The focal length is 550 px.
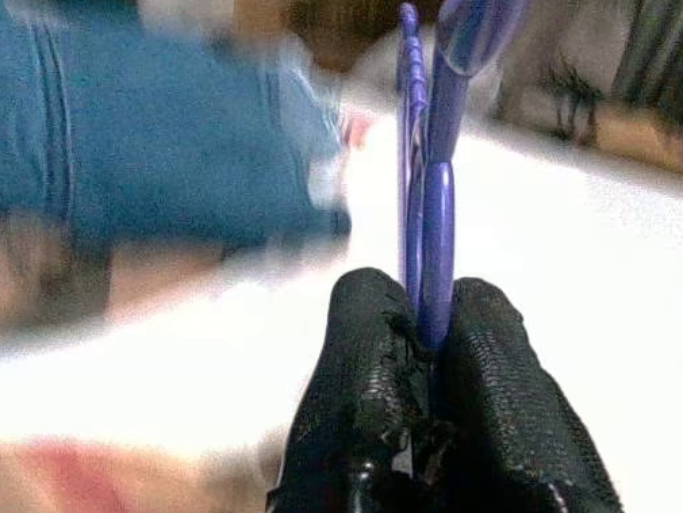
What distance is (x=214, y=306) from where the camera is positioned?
23.7 centimetres

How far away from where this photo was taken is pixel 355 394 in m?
0.062

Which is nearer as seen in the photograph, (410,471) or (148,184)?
(410,471)

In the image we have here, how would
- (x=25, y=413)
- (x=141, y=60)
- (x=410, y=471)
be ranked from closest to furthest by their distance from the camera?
(x=410, y=471)
(x=25, y=413)
(x=141, y=60)

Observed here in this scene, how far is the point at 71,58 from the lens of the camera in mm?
256

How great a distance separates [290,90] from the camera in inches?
13.18

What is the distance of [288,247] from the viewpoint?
0.790 ft

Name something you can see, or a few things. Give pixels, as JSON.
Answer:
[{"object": "purple hanger", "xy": [434, 142]}]

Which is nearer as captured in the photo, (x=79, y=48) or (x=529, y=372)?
(x=529, y=372)

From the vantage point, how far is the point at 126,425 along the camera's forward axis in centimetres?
19.8

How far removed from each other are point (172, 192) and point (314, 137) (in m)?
0.118

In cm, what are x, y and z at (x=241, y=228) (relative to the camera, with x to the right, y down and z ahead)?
(-4.1, -1.2, 23.1)

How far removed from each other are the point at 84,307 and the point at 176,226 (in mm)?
47

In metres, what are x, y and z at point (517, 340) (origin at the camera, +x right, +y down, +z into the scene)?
(0.024, 0.011, 0.072)

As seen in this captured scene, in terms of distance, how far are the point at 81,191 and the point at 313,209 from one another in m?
0.090

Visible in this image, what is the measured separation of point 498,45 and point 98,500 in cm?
17.3

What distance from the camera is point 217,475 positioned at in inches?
7.51

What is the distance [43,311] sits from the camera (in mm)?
218
